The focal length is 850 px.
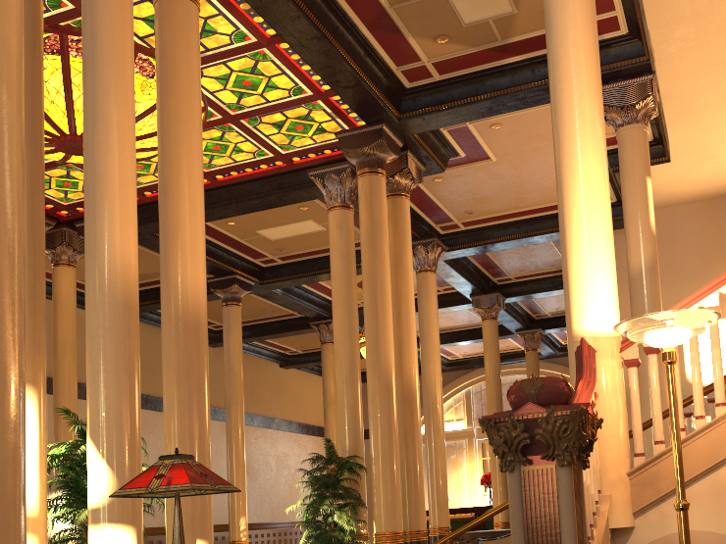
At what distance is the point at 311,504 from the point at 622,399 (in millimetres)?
5707

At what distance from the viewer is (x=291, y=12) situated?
28.8ft

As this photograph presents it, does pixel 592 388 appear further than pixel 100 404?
No

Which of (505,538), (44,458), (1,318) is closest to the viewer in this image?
(1,318)

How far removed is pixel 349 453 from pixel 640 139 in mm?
5204

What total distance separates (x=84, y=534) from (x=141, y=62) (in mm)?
5276

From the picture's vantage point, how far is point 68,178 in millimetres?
12932

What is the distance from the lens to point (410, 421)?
10.8 metres

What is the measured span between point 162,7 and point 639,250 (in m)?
5.50

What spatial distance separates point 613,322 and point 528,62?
5542 millimetres

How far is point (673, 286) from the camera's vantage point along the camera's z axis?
14.9m

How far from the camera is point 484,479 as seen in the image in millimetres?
23608

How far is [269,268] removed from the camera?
17.2m

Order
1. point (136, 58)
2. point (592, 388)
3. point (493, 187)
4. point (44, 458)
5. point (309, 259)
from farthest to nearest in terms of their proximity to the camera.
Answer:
point (309, 259) → point (493, 187) → point (136, 58) → point (44, 458) → point (592, 388)

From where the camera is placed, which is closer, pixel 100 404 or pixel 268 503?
pixel 100 404

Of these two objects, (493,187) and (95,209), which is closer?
(95,209)

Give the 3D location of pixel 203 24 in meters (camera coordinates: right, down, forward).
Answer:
(-1.63, -2.44, 9.48)

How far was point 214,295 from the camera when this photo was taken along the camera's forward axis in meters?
17.9

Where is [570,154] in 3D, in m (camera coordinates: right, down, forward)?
(1.36, -0.76, 5.77)

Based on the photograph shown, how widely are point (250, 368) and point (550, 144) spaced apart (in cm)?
1368

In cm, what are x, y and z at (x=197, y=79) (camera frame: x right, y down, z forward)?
(-134, -150, 745)

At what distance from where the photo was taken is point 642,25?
30.2 feet

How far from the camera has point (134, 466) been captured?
5776 mm
